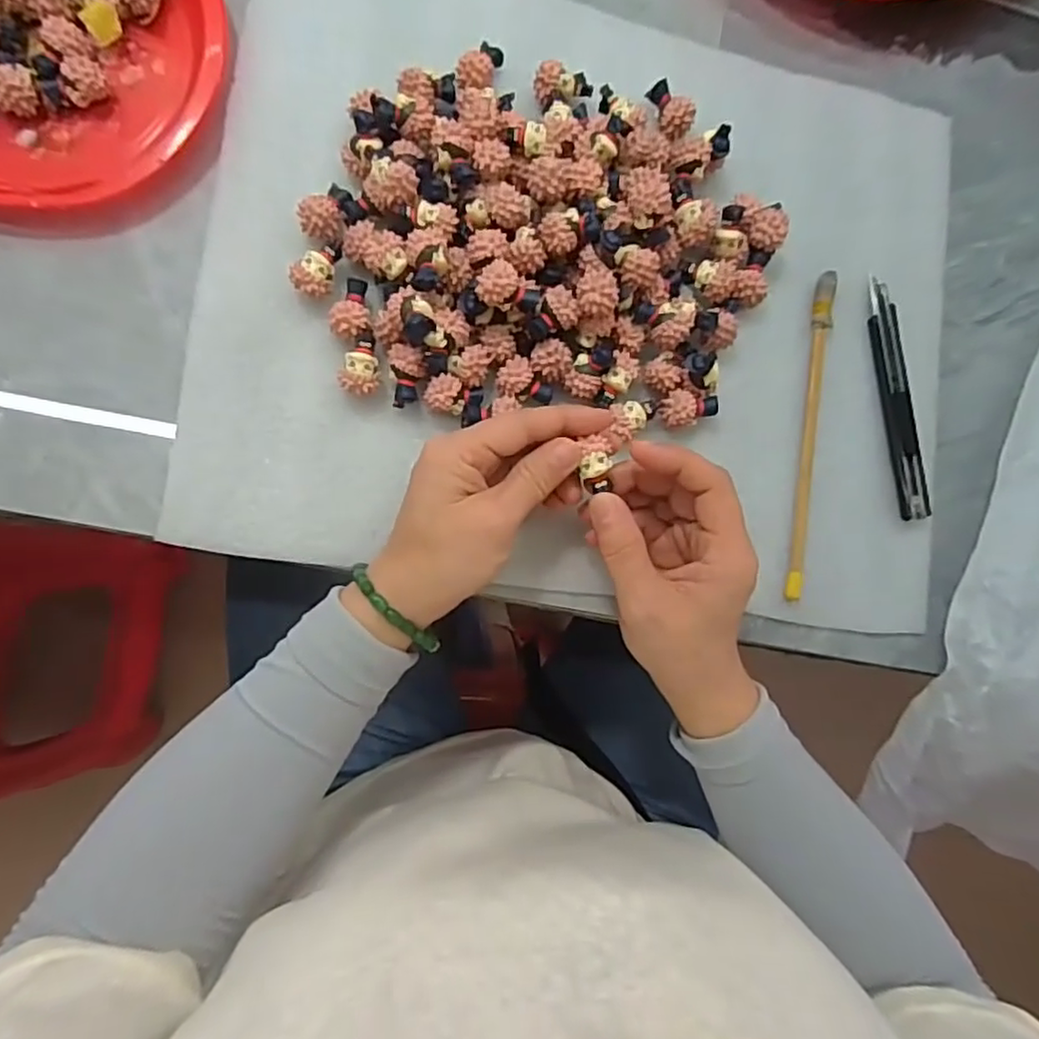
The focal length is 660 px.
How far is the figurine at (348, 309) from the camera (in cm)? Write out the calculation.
Endpoints: (347, 277), (352, 340)
Actual size ≈ 3.2 cm
Apparent size = sqrt((352 - 347)^2 + (340 - 277)^2) = 63 px
Distance = focal length * actual size / apparent size = 660 * 3.2 / 63 = 33.5 cm
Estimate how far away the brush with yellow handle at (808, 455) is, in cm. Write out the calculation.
Endpoints: (827, 270), (789, 603)
Actual size ≈ 18.4 cm
Apparent size = sqrt((827 - 789)^2 + (603 - 270)^2) = 335 px
Distance = focal length * actual size / apparent size = 660 * 18.4 / 335 = 36.3 cm
